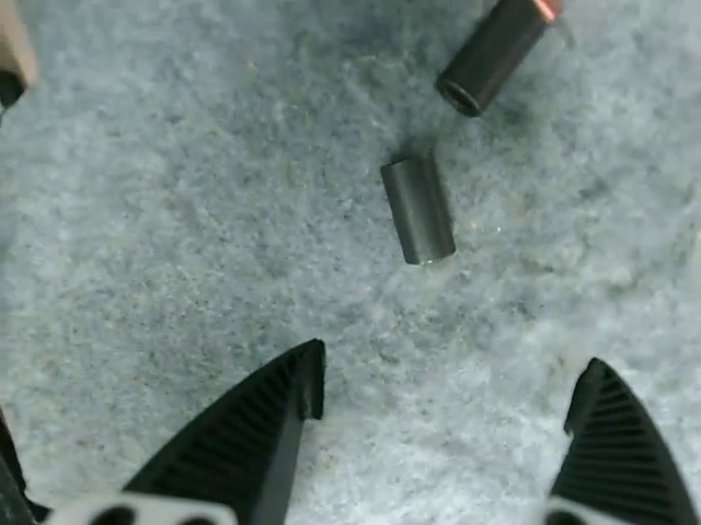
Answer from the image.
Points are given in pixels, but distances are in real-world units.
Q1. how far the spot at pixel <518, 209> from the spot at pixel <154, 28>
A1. 13.2 centimetres

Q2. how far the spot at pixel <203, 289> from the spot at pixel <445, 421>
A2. 10.0 centimetres

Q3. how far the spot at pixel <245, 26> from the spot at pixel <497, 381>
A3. 15.0 centimetres

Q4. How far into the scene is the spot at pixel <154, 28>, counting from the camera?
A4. 15.3 centimetres

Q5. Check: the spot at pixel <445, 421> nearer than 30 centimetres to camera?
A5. yes

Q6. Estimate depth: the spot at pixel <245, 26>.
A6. 15.6 centimetres

